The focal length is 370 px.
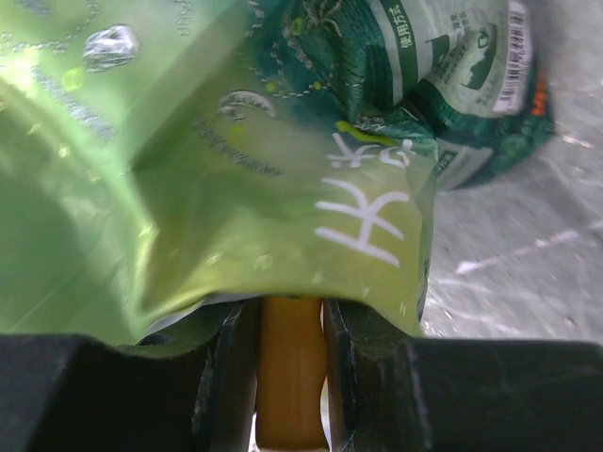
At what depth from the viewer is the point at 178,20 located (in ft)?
0.35

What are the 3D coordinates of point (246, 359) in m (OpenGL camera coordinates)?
(-0.016, -0.035, -0.097)

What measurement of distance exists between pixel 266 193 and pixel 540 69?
0.449 ft

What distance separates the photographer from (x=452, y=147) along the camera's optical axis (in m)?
0.15

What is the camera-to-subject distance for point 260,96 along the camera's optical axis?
123 millimetres

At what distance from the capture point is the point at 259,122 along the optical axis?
0.12m

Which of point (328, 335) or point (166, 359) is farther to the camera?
point (328, 335)

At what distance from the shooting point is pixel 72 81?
108mm

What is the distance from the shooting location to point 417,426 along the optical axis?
3.1 cm

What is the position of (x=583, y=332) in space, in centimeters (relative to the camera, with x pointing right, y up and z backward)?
(15.2, -6.0, -20.2)

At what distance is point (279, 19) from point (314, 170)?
0.05m

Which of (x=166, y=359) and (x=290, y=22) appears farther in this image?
(x=290, y=22)

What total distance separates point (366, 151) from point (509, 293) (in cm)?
15.9

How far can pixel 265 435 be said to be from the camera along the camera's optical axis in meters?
0.10

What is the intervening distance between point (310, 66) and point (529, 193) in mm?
135

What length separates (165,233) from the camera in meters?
0.11

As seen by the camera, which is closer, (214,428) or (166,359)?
(166,359)

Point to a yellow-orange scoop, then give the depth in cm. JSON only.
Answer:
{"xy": [290, 377], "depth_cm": 10.3}
